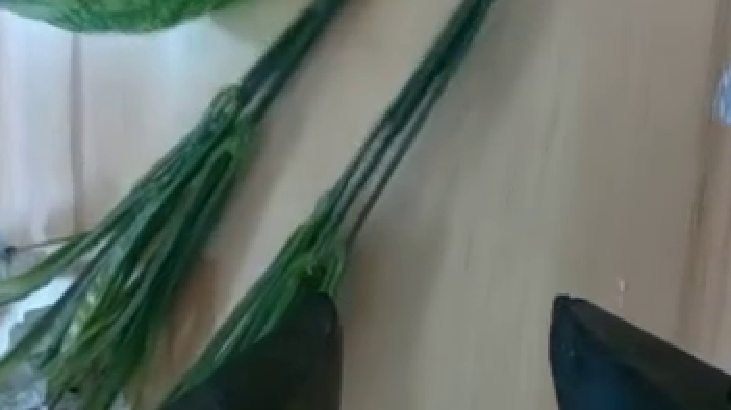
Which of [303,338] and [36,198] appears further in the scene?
[36,198]

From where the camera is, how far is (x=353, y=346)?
201 millimetres

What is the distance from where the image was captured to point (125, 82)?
23.7 centimetres

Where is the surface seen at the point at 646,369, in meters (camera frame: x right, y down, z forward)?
(0.033, 0.019, 0.077)

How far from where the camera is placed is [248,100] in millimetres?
206

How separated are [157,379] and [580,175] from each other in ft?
0.550

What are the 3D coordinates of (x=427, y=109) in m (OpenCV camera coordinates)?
(0.017, -0.025, 0.178)

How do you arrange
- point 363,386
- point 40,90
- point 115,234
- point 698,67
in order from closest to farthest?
point 698,67, point 363,386, point 115,234, point 40,90

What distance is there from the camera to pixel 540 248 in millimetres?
168

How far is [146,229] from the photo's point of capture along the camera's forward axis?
0.223 meters

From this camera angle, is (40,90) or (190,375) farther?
(40,90)

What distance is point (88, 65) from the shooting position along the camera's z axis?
0.245 metres

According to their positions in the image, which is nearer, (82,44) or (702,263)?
(702,263)

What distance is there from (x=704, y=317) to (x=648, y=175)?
1.36 inches

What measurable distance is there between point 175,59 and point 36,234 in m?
0.104

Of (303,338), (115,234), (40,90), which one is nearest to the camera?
(303,338)

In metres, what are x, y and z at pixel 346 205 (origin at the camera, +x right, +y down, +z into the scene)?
(-0.005, 0.000, 0.195)

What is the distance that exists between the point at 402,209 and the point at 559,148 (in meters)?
0.046

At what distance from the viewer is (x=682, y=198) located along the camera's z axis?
5.90 inches

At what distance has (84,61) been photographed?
246mm

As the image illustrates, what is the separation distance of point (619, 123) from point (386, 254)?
0.072 m

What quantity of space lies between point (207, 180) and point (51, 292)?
9.1 centimetres

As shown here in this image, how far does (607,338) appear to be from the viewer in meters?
0.087
